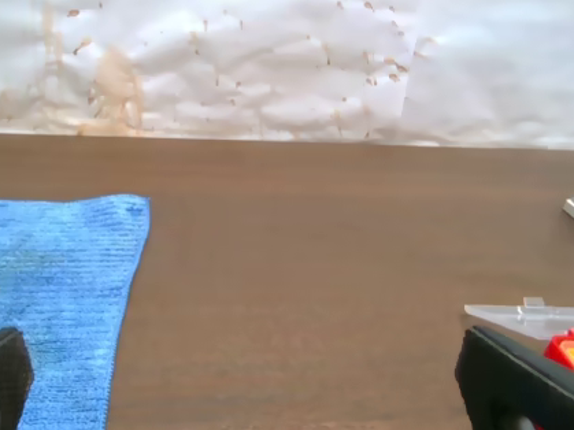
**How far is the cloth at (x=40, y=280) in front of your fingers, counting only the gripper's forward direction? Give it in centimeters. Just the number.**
20.6

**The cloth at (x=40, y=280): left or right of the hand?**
left

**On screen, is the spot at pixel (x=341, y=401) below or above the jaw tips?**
below

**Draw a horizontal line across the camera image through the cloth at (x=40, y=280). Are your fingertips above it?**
no

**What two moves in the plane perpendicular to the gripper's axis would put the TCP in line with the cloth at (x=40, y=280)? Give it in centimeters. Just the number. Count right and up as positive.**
(-17.0, -15.0)

